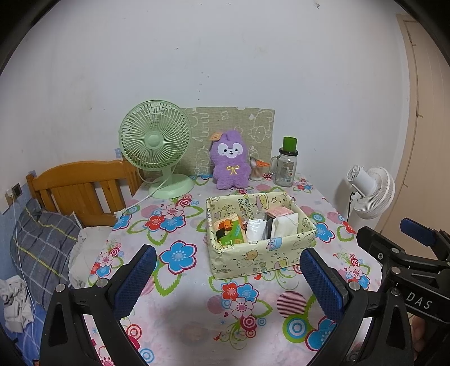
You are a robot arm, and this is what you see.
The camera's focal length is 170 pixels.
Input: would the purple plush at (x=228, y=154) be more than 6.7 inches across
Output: no
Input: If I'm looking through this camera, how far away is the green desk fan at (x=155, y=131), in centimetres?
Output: 41.0 centimetres
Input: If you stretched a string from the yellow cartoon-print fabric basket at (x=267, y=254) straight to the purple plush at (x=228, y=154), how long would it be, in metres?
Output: 0.410 metres
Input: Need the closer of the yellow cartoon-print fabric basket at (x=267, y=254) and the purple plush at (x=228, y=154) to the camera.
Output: the yellow cartoon-print fabric basket
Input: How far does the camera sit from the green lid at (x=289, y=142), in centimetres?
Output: 56.7 centimetres
